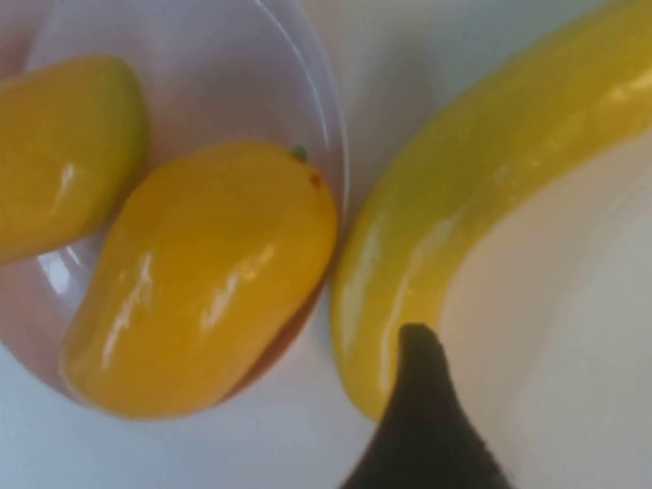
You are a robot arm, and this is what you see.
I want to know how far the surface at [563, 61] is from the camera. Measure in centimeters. 17.8 cm.
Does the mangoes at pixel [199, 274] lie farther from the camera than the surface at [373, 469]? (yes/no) Yes.
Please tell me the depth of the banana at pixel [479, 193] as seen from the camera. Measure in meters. 0.192 m.
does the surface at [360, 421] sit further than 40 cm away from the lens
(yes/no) No.
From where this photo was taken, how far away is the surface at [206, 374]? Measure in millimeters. 219 mm.
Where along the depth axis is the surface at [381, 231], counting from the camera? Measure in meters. 0.204 m.
